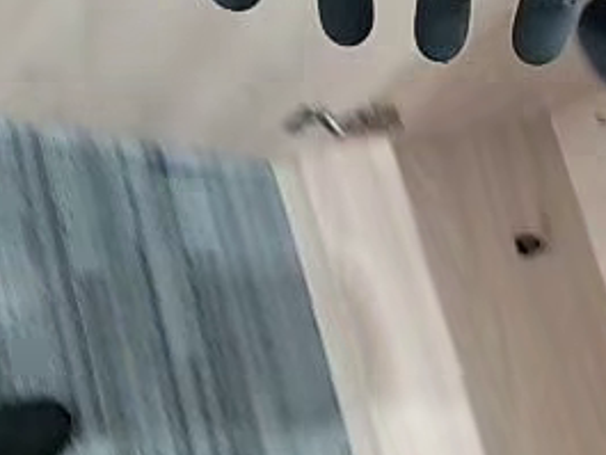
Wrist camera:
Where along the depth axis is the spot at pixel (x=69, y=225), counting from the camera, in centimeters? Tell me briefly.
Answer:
Depth: 64.1 cm.
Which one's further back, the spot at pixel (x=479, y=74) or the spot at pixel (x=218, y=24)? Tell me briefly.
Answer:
The spot at pixel (x=479, y=74) is the more distant one.
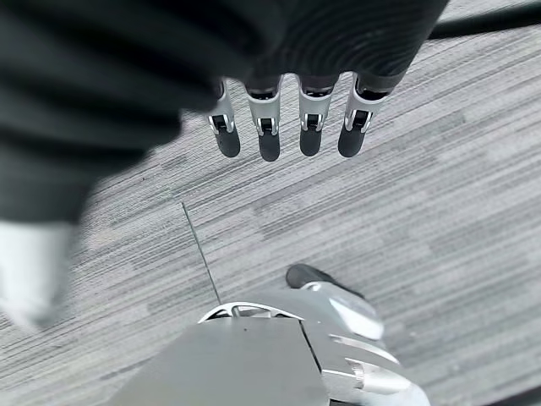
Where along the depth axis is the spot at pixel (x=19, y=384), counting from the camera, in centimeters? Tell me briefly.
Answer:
Depth: 66.6 cm.
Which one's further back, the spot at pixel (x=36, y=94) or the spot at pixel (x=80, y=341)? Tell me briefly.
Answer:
The spot at pixel (x=80, y=341) is the more distant one.
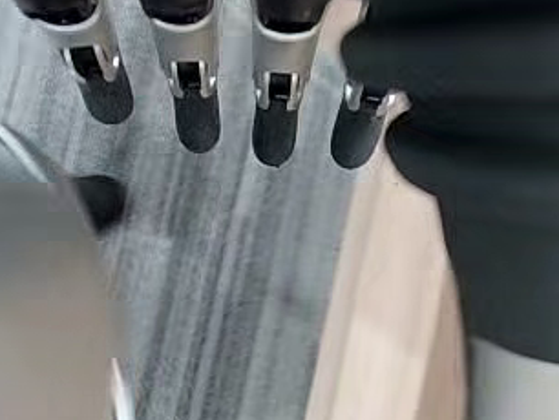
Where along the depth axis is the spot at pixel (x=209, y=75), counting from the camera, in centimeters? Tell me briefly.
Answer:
Depth: 16.9 cm.
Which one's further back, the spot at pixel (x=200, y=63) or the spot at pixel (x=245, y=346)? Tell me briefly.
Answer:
The spot at pixel (x=245, y=346) is the more distant one.
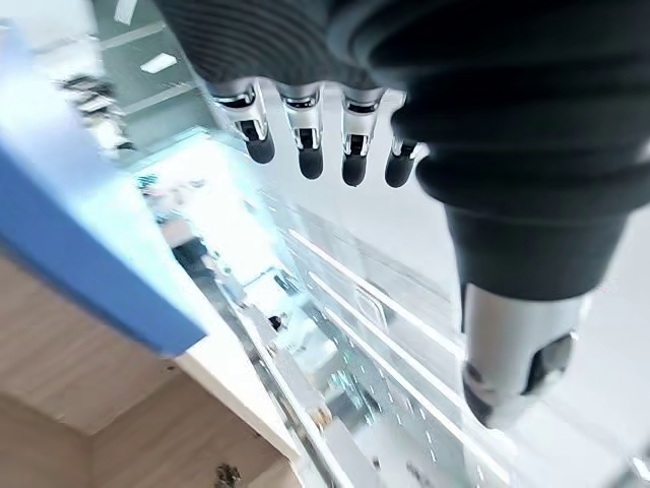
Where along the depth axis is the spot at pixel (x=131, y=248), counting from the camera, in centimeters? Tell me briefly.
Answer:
Depth: 29.3 cm.
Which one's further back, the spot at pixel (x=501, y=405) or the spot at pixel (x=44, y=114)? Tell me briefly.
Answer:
The spot at pixel (x=44, y=114) is the more distant one.
